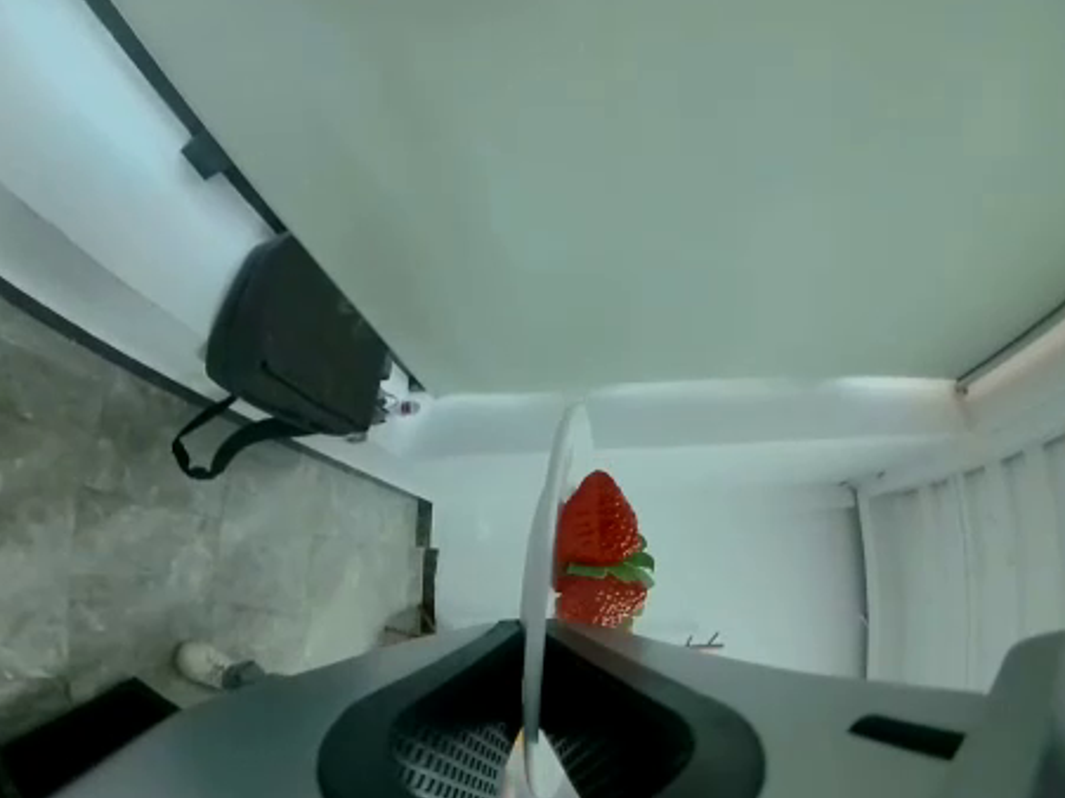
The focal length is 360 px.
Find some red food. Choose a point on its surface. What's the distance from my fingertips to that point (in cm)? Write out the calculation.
Where the fingertips would meet: at (551, 613), depth: about 11.0 cm
Red food: at (600, 527), depth: about 12.8 cm
Forward = object depth - fingertip depth = 12.8 - 11.0 = 1.8 cm
Right of the fingertips: about 1.9 cm
Down from the fingertips: about -2.5 cm
Distance = sqrt(forward^2 + right^2 + down^2) = sqrt(1.8^2 + 1.9^2 + (-2.5)^2) = 3.6 cm
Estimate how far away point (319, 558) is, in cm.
118.6
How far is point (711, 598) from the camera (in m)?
1.788
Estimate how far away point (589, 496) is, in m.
0.131
